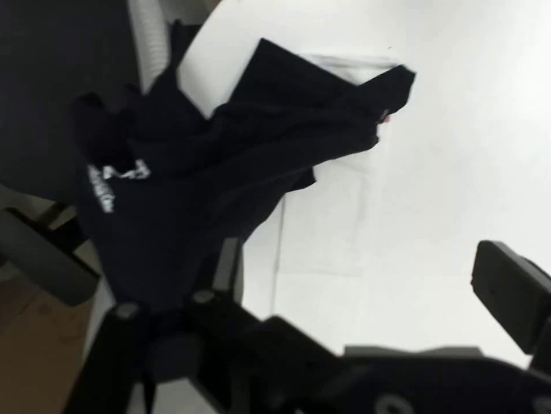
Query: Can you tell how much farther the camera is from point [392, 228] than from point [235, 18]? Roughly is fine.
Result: 0.11 meters
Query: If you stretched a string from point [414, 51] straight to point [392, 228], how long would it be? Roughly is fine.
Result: 0.26 meters
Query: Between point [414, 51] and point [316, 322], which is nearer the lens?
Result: point [414, 51]
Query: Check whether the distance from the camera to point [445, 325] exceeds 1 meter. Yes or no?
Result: no
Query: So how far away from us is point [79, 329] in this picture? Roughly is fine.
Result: 1.44 meters
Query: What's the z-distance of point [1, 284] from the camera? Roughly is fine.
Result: 1.58 meters
